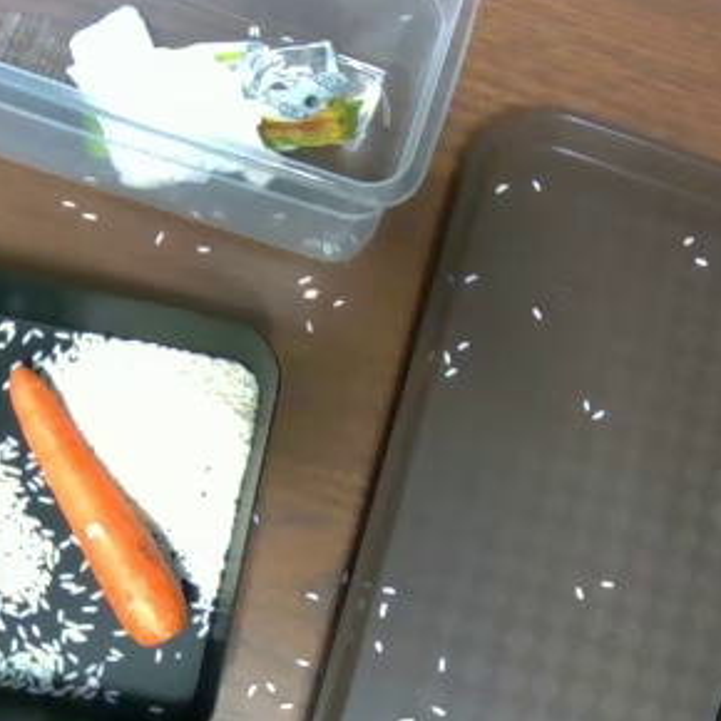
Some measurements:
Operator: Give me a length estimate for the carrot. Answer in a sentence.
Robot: Taking its longest dimension, the carrot measures about 5.4 inches.
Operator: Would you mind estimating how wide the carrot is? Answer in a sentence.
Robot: The carrot has a width of 1.0 inches.
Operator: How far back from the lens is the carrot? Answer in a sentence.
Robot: The photo places the carrot at a depth of 13.7 inches.
